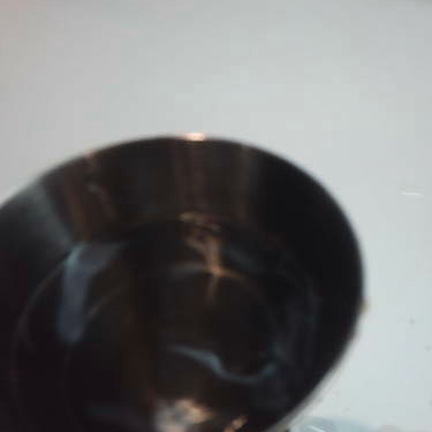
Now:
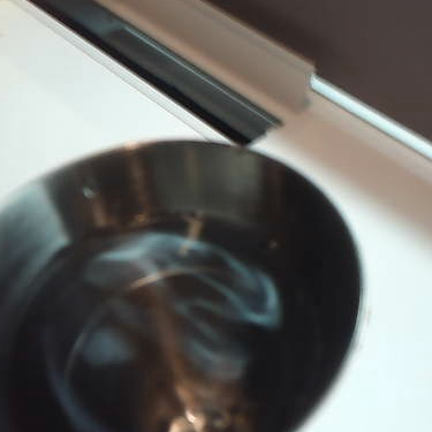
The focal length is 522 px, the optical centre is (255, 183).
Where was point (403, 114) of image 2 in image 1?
out of view
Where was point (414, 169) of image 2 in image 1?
out of view
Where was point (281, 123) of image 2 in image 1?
out of view
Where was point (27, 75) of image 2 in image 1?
out of view
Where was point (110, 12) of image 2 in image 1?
out of view
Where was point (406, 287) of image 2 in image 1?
out of view
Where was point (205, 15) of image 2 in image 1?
out of view
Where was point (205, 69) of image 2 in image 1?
out of view
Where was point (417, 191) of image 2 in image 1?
out of view
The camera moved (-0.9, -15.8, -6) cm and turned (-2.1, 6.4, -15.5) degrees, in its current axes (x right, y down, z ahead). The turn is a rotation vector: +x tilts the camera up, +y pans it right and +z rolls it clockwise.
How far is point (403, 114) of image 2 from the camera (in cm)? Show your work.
In image 1: out of view, so can't triangulate
Estimated depth ≈ 51.2 cm
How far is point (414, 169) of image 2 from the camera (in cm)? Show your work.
In image 1: out of view, so can't triangulate
Estimated depth ≈ 51.6 cm
